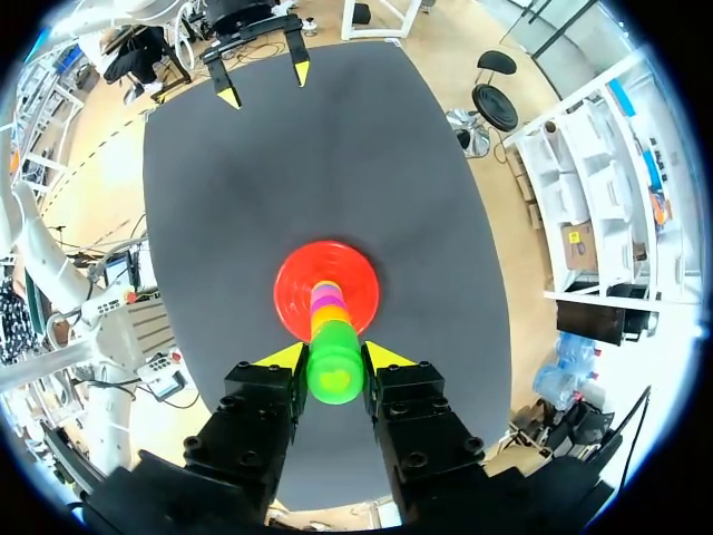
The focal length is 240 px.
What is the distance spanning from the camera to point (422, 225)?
1.311ft

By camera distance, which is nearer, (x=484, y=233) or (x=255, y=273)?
(x=255, y=273)

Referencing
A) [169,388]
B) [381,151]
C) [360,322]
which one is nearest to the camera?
[360,322]

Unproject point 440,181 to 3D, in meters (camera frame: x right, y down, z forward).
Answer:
(0.185, -0.151, 0.404)

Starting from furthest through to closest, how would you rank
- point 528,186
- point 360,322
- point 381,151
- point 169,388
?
point 528,186, point 169,388, point 381,151, point 360,322

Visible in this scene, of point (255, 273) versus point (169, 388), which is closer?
point (255, 273)

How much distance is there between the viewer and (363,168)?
15.57 inches

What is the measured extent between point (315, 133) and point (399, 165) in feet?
0.545

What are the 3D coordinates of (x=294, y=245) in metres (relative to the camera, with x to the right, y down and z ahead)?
(-0.080, -0.024, 0.385)

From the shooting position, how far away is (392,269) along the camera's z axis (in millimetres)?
395

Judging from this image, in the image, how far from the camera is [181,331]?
1.202ft

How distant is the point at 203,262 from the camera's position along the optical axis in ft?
1.226

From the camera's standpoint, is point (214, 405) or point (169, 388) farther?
point (169, 388)

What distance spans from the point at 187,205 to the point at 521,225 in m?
1.673

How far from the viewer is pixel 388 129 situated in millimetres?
400

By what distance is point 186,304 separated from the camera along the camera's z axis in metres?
0.369

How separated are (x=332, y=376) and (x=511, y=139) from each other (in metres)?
1.709

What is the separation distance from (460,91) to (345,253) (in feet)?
5.404

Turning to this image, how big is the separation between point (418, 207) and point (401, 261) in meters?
0.102

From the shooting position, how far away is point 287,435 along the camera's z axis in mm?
61

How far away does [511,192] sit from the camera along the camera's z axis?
1196 millimetres

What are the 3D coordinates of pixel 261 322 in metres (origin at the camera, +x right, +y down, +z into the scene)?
(-0.140, 0.107, 0.378)

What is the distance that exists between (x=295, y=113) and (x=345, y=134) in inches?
4.38
